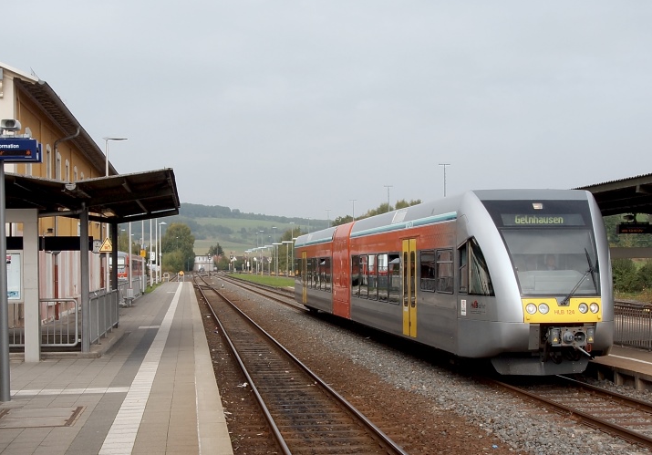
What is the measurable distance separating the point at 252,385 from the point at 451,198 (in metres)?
4.46

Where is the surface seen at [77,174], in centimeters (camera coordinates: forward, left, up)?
(3556, 1134, 242)

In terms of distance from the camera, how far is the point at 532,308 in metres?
11.2

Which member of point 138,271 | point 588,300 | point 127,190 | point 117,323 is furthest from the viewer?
point 138,271

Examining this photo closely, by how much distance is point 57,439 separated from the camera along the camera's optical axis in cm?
791

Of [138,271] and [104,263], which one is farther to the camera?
[138,271]

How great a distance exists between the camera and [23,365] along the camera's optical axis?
1400 cm

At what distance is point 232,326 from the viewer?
24.4 metres

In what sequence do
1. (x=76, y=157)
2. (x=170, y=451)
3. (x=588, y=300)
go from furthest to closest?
1. (x=76, y=157)
2. (x=588, y=300)
3. (x=170, y=451)

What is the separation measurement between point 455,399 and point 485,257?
6.94 feet

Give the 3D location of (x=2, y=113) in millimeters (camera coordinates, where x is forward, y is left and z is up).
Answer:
(21264, 8865, 3127)

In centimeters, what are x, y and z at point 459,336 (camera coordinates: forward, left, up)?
(1233, -206, -169)

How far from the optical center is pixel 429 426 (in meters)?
9.33

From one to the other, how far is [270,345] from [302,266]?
10.2m

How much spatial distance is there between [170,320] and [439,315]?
15.2 m

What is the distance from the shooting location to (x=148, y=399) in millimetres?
10321

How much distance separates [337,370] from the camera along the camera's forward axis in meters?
14.4

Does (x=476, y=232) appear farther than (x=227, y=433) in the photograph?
Yes

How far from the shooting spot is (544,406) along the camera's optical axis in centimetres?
1050

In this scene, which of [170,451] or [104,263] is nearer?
[170,451]

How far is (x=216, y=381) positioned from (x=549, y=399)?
17.2 feet

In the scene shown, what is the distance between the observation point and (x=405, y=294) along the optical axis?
15.3m

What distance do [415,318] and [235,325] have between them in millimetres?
11201
